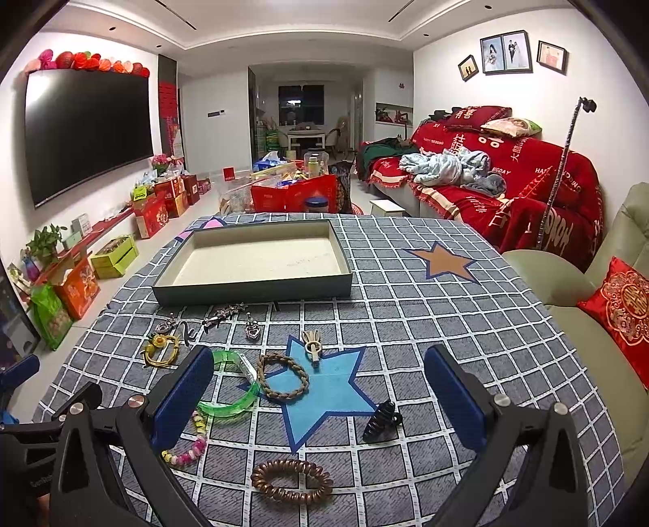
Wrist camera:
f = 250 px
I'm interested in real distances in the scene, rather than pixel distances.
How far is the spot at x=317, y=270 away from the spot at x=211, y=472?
That's roughly 31.7 centimetres.
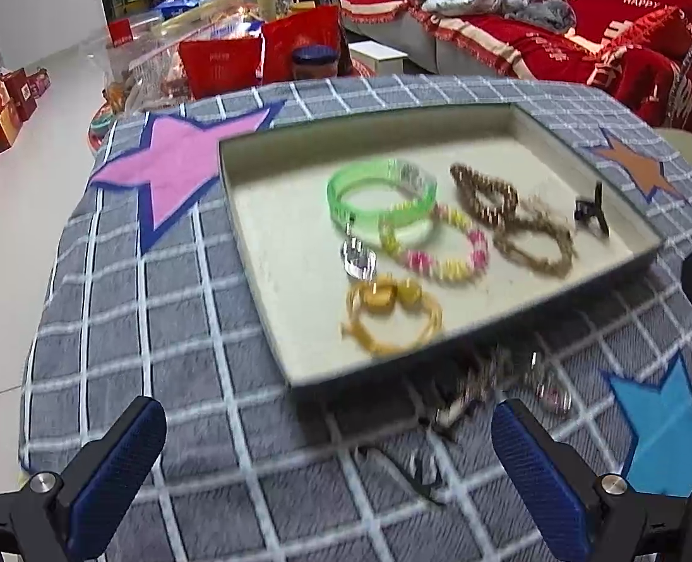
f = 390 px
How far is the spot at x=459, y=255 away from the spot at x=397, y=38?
That's roughly 183.4 centimetres.
